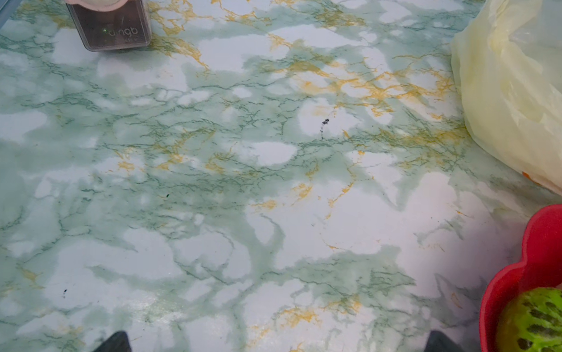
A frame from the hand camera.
sensor-to-spot at (530, 95) distance - 235 millimetres.
depth at the spot at (304, 302) - 225 millimetres.
measured depth of the spot at (31, 287) - 201 millimetres.
depth reading for the spot at (257, 210) - 247 millimetres.
